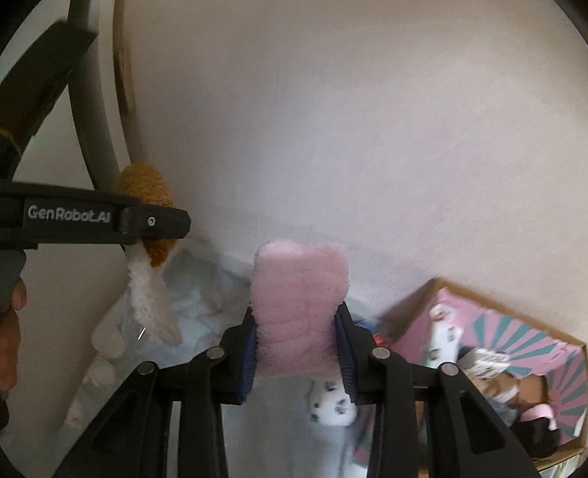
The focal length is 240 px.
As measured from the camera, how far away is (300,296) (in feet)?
0.372

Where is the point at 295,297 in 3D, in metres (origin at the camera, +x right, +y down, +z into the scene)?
(0.001, 0.029, 0.113)

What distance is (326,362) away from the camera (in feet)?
0.361

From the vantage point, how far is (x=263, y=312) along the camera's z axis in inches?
4.25

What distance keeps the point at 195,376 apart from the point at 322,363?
71 millimetres

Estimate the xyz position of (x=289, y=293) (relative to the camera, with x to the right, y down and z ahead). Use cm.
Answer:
(-0.2, 2.7, 11.3)

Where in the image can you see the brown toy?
(143, 186)

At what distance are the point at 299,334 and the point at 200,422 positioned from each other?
71mm

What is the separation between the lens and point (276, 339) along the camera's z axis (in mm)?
107

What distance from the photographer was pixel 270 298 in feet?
0.364

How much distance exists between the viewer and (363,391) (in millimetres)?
63

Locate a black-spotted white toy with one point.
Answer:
[330,405]

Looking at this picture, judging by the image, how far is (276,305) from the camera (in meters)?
0.110

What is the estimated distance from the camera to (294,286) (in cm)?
11.5

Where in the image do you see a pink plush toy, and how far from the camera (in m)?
[300, 290], 0.114 m

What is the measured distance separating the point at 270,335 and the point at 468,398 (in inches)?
3.54

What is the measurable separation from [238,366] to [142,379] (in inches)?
1.38
